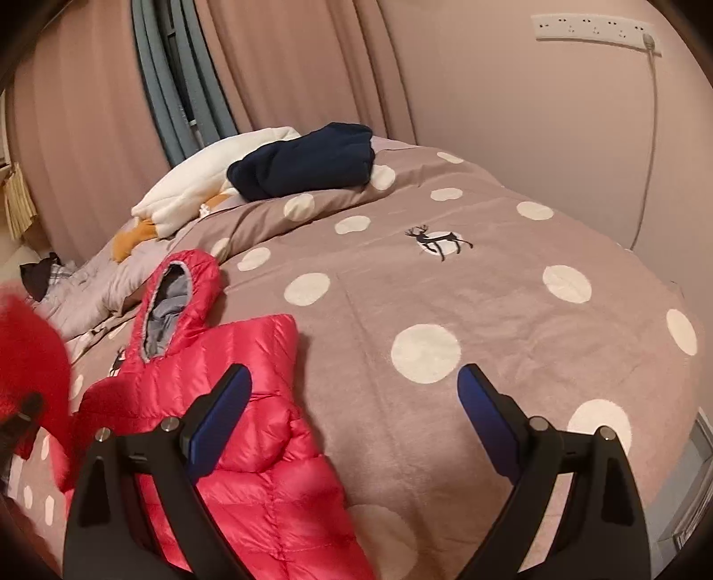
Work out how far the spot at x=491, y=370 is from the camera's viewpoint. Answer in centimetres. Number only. 20.6
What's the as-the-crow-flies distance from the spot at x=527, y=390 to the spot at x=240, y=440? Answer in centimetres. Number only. 23.2
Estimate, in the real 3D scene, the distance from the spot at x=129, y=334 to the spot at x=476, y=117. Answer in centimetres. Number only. 126.0
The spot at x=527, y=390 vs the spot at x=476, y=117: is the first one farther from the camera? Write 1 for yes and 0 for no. 0
